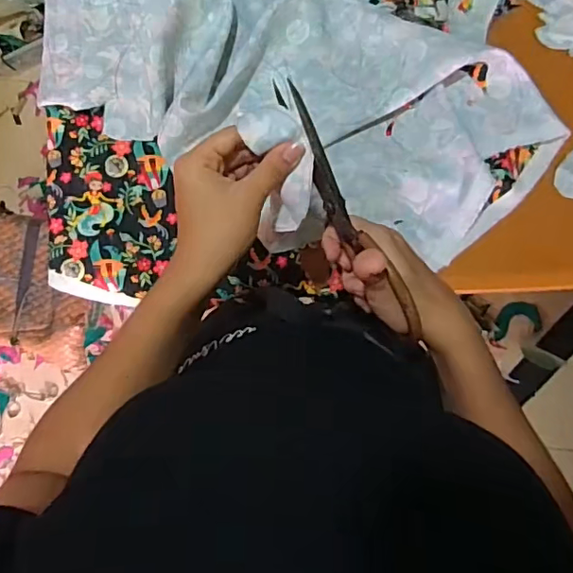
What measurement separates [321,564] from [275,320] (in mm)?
211

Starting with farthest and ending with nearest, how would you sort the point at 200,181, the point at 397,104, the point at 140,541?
the point at 397,104
the point at 140,541
the point at 200,181

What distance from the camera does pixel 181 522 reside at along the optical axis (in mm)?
467

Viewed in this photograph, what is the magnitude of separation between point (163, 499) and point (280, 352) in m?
0.16

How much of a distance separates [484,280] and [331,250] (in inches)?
15.85

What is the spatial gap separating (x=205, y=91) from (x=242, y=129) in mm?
244

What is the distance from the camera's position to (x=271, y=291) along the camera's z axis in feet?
1.61

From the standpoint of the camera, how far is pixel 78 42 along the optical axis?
1.952ft

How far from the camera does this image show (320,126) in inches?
22.86

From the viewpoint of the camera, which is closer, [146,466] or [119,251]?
[146,466]

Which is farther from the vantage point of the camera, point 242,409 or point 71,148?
point 71,148

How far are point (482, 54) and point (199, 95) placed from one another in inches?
12.38

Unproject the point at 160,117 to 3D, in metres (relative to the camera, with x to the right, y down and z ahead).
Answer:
(-0.143, -0.191, 0.577)

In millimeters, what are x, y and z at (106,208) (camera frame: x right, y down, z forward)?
(-212, -92, 605)

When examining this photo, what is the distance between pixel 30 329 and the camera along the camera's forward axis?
3.518 feet

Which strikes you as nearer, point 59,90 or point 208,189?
point 208,189

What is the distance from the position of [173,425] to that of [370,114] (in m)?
0.38

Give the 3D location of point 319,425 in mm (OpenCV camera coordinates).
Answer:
(28, 126, 499)

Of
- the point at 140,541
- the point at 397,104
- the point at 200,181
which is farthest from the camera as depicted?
the point at 397,104

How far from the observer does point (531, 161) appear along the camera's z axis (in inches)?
24.07

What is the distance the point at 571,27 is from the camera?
0.60m

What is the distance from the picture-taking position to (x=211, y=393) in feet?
1.60

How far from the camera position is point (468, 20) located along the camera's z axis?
60.8 cm
